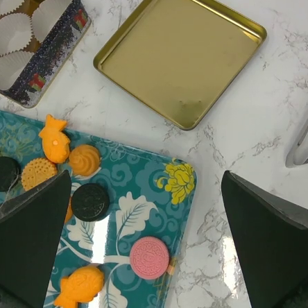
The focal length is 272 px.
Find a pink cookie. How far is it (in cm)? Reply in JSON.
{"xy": [149, 256], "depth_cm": 29.9}
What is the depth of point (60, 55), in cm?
38.5
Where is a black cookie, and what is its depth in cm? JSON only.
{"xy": [90, 201], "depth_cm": 32.0}
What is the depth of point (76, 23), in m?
0.382
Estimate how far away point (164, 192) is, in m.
0.322
